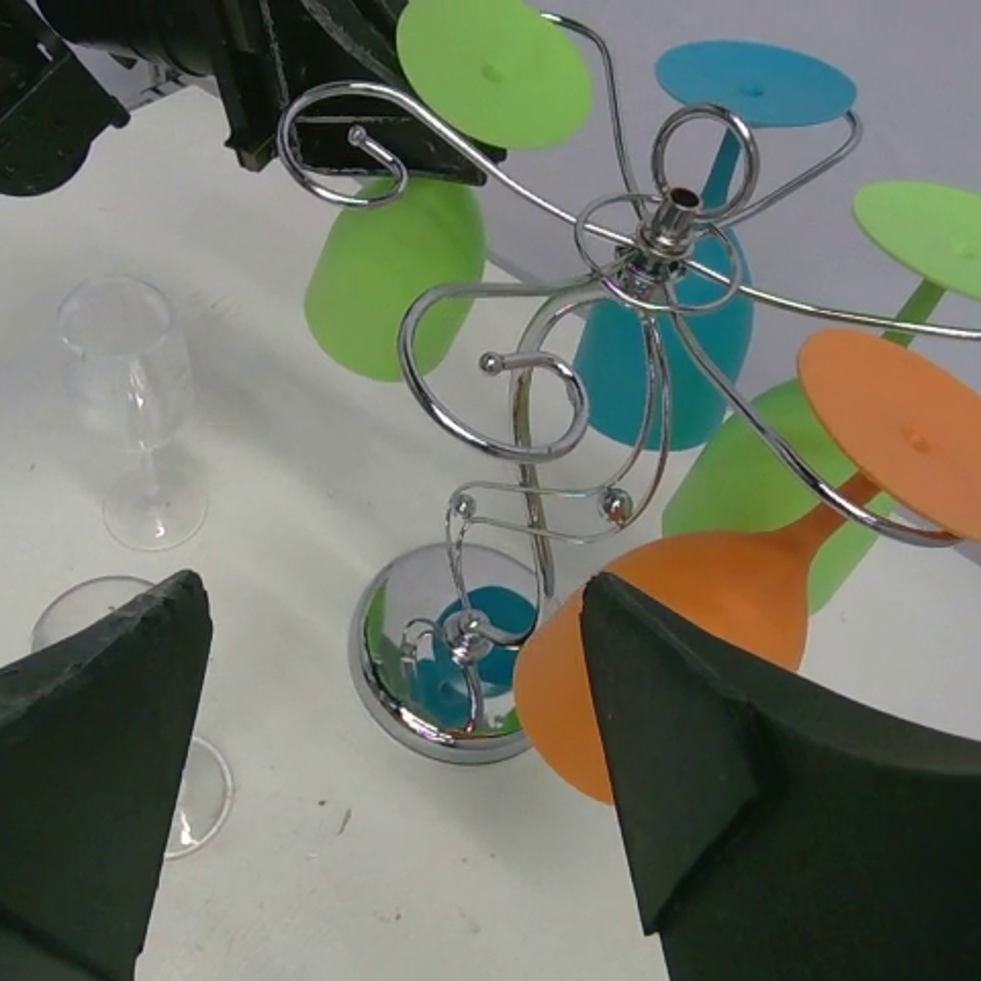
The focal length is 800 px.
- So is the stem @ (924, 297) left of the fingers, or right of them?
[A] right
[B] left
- A
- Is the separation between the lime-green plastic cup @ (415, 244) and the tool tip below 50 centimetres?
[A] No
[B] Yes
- B
